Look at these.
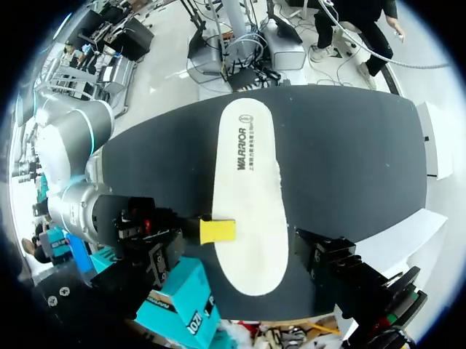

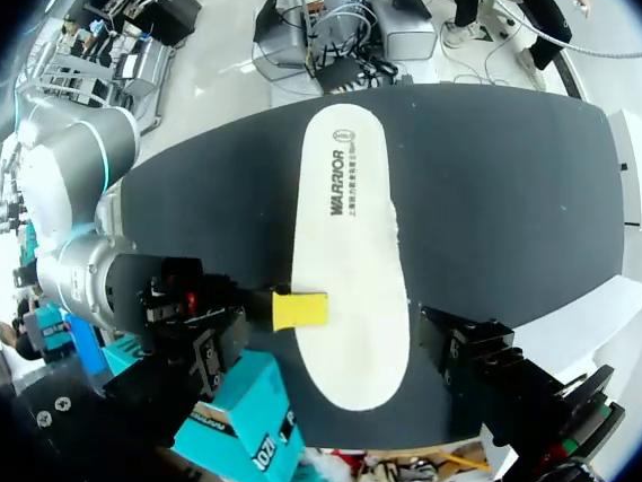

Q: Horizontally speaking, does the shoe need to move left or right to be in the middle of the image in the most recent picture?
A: Left.
